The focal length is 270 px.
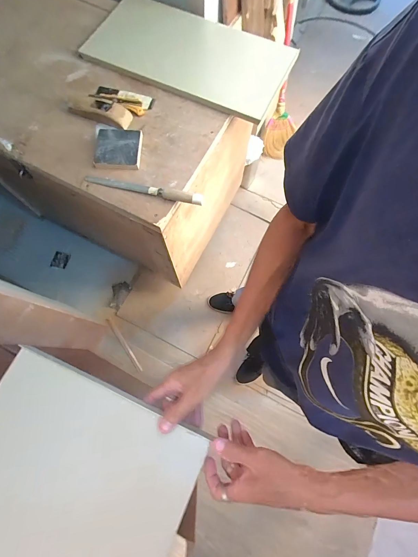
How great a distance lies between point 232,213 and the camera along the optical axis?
5.043 ft

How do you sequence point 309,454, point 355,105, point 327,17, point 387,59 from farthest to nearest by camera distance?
1. point 327,17
2. point 309,454
3. point 355,105
4. point 387,59

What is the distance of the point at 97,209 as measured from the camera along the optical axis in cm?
77.7

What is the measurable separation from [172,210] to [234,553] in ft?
4.94

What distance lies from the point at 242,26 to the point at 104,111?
691 mm

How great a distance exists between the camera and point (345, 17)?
1.82 m

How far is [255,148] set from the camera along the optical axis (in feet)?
4.33

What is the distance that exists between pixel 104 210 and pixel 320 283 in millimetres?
662

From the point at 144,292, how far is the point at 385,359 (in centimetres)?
128.7

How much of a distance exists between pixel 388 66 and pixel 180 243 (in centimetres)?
77.7

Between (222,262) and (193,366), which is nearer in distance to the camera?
(193,366)

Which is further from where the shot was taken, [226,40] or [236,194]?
[236,194]

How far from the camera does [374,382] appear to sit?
239mm

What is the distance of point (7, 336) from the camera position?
0.76 meters

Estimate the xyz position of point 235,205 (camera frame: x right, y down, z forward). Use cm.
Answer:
(15.1, -41.5, 153.5)

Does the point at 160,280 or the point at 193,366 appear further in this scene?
the point at 160,280

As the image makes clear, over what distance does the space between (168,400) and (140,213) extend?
18.52 inches

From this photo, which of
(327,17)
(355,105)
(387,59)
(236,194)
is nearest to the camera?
(387,59)

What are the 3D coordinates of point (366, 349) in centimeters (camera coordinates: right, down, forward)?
(14.7, 6.6, 25.2)

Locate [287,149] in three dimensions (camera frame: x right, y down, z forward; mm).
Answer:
(113, -186, 385)

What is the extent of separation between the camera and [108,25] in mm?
748

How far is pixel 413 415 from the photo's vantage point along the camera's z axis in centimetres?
20.5

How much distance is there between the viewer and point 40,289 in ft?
4.71
